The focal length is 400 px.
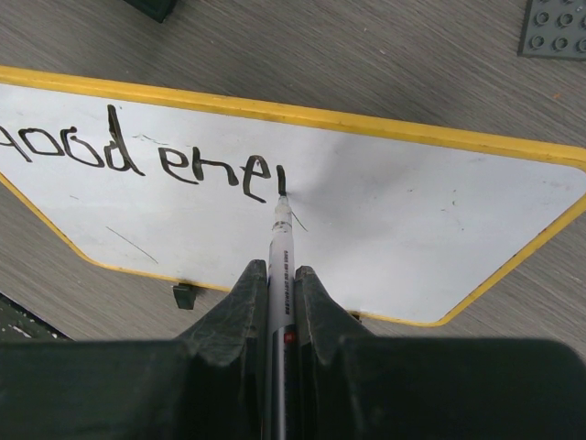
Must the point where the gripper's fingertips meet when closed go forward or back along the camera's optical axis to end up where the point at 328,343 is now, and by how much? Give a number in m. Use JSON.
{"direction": "back", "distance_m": 0.072}

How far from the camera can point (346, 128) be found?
0.147 meters

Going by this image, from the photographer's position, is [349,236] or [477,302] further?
[477,302]

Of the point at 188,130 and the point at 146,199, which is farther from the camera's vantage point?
the point at 146,199

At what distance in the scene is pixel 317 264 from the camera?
25.4 centimetres

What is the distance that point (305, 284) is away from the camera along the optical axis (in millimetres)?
119

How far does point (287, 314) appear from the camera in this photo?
0.367 ft

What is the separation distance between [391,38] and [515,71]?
0.098 metres

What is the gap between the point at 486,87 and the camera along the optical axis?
0.305m

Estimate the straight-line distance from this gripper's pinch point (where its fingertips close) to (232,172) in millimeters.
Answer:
62

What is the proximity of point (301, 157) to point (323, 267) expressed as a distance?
10.6cm

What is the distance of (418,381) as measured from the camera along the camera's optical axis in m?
0.033

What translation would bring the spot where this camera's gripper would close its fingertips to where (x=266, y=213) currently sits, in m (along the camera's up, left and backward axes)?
(0.024, 0.010, -0.064)

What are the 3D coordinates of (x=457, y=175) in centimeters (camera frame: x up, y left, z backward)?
(1.8, -6.5, -15.7)

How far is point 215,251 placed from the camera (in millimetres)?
269

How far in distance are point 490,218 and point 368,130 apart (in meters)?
0.075

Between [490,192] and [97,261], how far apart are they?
294 millimetres

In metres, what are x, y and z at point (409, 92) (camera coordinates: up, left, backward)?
(0.100, -0.092, -0.312)

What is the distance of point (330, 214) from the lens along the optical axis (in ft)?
0.660

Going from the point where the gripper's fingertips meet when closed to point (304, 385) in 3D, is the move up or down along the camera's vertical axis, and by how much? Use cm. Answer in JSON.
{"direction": "down", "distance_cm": 1.7}

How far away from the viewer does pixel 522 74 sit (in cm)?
30.0

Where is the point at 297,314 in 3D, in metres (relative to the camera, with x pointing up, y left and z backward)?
(-0.026, -0.001, -0.110)

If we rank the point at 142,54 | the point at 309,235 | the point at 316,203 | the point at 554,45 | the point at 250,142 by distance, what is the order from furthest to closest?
the point at 142,54 > the point at 554,45 > the point at 309,235 > the point at 316,203 > the point at 250,142

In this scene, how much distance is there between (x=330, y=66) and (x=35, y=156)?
8.55 inches

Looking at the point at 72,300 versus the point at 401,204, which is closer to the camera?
the point at 401,204

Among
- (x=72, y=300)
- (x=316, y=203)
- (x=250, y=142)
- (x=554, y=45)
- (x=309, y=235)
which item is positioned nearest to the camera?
(x=250, y=142)

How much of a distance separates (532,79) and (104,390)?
35.4 centimetres
